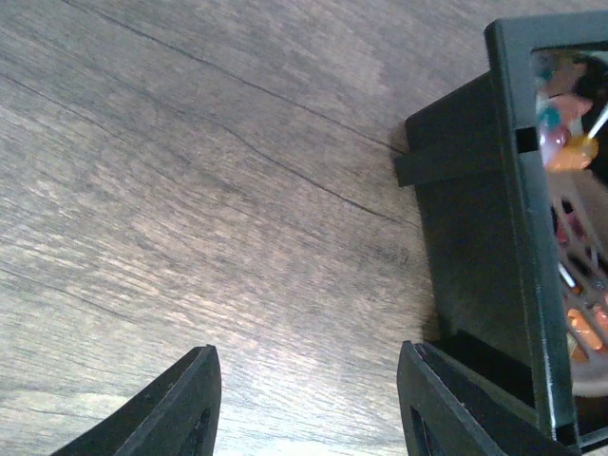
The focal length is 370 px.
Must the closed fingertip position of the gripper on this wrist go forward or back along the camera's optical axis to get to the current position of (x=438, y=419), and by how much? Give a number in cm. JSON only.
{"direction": "back", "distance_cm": 2.8}

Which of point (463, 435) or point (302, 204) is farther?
point (302, 204)

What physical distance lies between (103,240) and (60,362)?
0.053 m

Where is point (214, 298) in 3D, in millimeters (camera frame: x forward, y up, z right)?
(166, -30, -42)

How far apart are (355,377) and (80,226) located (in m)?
0.142

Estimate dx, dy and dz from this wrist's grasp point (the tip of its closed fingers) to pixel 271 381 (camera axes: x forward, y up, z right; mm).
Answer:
(77, -35, -18)

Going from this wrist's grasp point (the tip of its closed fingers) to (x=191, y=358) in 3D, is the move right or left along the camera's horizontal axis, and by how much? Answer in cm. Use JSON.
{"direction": "left", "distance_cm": 2.6}

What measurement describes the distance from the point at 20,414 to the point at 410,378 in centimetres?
16.2

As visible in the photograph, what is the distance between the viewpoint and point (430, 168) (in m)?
0.151

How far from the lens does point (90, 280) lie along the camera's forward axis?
0.155 metres

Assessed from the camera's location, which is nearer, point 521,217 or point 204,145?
point 521,217

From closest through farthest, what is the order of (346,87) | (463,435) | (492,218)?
1. (463,435)
2. (492,218)
3. (346,87)

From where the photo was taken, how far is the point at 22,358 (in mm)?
150

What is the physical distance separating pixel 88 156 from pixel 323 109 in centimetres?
10.4

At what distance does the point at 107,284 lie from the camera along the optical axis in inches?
6.15

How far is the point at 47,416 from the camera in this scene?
0.501ft

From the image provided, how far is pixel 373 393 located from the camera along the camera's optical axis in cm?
18.3

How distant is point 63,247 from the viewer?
0.152m

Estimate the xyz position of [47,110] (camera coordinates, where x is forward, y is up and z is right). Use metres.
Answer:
(0.150, 0.049, -0.106)

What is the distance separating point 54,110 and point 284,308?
127 mm

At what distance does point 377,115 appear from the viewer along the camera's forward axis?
179 millimetres

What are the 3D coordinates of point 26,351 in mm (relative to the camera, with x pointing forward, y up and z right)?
(150, -49, -115)

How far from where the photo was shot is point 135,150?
157mm

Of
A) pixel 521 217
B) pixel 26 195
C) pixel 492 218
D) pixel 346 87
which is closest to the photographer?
pixel 521 217

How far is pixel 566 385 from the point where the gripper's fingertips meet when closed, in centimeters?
7.5

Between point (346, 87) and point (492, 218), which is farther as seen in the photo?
point (346, 87)

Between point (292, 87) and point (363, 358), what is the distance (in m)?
0.133
